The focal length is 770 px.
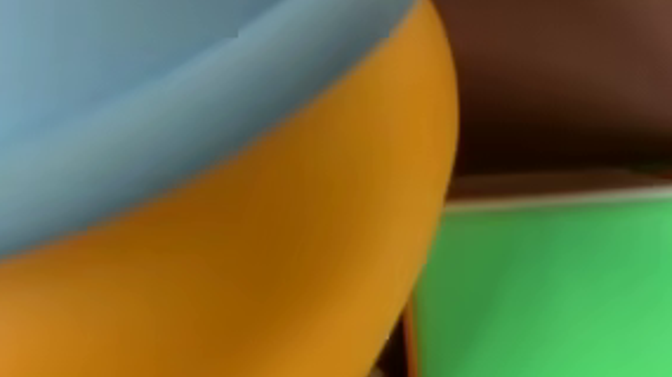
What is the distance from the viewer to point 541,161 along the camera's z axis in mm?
124

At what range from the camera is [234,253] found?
0.169 feet

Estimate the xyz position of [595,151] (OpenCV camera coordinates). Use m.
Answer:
(0.039, -0.006, 0.124)

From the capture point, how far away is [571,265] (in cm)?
9.8

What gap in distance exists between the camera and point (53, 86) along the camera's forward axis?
0.043 metres

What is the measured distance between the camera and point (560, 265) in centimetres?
9.8

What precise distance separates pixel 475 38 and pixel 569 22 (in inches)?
0.56

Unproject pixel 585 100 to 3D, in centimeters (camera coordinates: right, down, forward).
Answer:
(3.8, -1.4, 12.3)

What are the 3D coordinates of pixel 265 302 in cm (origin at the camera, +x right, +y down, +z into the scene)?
(-0.5, 0.8, 5.5)

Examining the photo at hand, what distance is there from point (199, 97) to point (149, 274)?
13mm

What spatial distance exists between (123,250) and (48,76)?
0.48 inches

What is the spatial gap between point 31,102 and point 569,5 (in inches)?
3.84

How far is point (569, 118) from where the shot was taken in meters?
0.123

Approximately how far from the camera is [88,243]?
0.047 m

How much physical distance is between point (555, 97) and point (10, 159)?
0.317 feet

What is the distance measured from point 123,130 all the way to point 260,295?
0.017 m

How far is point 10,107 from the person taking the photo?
0.043 m

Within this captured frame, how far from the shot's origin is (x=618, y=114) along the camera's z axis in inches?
4.82
